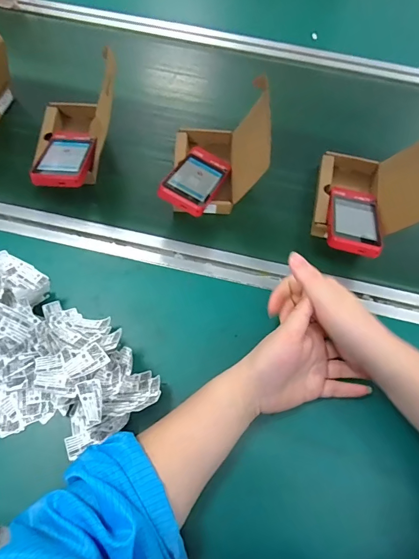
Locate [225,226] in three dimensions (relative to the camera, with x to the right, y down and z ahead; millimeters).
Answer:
(22, -74, 517)

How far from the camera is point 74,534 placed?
0.919 ft

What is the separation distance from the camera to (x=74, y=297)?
1.482ft

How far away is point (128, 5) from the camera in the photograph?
1.28 metres

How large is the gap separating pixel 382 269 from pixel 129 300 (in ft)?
1.08

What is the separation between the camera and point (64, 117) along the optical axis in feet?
1.97

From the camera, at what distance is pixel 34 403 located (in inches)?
15.67

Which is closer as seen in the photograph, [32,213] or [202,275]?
[202,275]

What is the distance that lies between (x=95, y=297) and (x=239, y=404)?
0.22 m

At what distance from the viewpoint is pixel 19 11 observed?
2.514 ft

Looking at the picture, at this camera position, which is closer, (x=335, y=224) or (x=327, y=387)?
(x=327, y=387)

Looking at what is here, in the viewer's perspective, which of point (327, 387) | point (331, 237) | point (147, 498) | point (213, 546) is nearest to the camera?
point (147, 498)

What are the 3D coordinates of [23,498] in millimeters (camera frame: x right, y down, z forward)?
(-185, 218, 371)

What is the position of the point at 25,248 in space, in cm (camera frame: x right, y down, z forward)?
(-23.9, -4.0, 48.4)

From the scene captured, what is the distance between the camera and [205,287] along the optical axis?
0.46 metres

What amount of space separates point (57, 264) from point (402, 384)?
410 mm

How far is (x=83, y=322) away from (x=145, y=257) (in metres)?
0.12

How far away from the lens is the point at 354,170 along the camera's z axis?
0.57 m

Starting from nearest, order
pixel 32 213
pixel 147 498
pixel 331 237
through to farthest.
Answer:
pixel 147 498 → pixel 331 237 → pixel 32 213

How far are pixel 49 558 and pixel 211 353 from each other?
0.767 ft

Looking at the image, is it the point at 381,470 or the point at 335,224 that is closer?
the point at 381,470

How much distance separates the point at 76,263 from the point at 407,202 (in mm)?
423

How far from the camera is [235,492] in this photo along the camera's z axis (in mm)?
374
